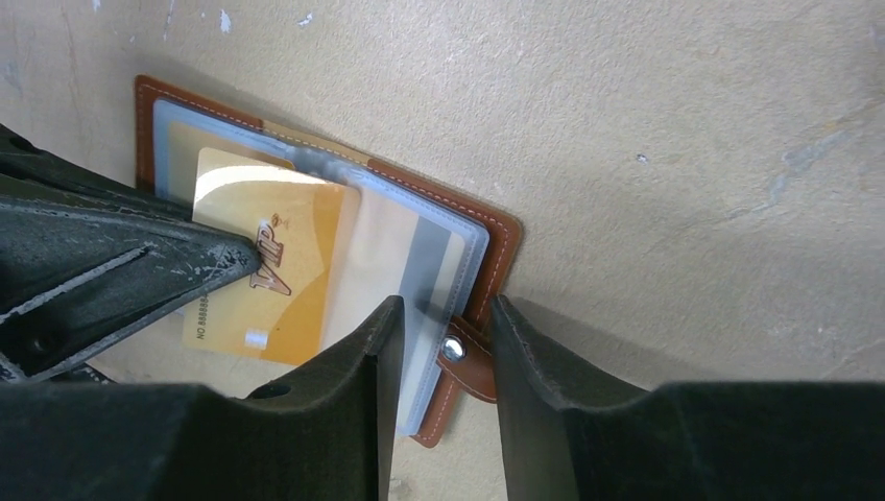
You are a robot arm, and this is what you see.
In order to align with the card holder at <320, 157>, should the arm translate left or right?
left

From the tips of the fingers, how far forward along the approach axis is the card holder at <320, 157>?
1.8 inches

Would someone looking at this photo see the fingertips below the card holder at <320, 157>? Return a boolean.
true

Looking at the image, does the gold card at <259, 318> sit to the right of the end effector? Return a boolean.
false

